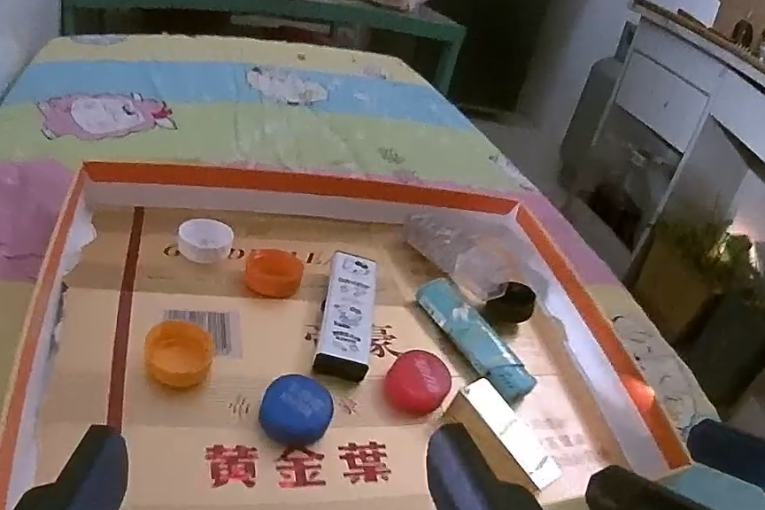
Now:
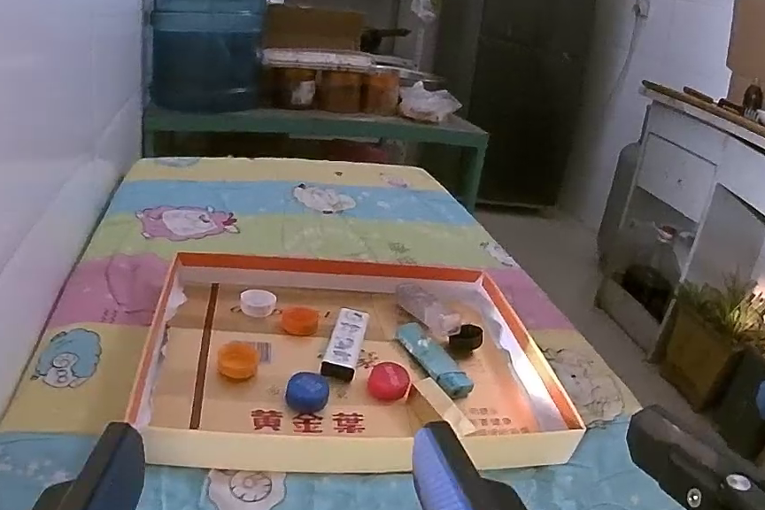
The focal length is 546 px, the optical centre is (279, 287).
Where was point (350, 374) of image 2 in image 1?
[361, 372]
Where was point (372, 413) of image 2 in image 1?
[399, 440]
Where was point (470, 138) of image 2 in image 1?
[443, 31]
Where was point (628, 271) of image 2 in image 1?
[597, 190]
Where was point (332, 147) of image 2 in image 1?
[278, 34]
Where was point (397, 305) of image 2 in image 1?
[406, 244]
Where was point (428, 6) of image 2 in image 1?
out of view
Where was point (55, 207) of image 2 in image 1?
out of view
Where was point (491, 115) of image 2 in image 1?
[453, 12]
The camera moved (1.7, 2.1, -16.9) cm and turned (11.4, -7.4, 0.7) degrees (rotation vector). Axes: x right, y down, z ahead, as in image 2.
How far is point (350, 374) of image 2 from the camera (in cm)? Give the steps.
Same point in image 1: (361, 372)
Lens distortion: small
Corrected for the turn = (361, 372) rotated by (-11.4, 7.4, -0.7) degrees = (444, 491)
Disparity in y = 491 - 374 = 117 px
Pixels from centre = 491 - 287 = 204 px
Depth = (focal length × move down - pixels from centre × move ahead) / disparity = (546 × 2.1 - 204 × (-16.9)) / 117 = (1146.6 - (-3447.6)) / 117 = 4594.2 / 117 = 39.3 cm
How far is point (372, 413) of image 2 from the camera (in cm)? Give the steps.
Same point in image 1: (399, 440)
Lens distortion: small
Corrected for the turn = (399, 440) rotated by (-11.4, 7.4, -0.7) degrees = (492, 573)
Disparity in y = 573 - 413 = 160 px
Pixels from centre = 573 - 287 = 286 px
Depth = (focal length × move down - pixels from centre × move ahead) / disparity = (546 × 2.1 - 286 × (-16.9)) / 160 = (1146.6 - (-4833.4)) / 160 = 5980 / 160 = 37.4 cm
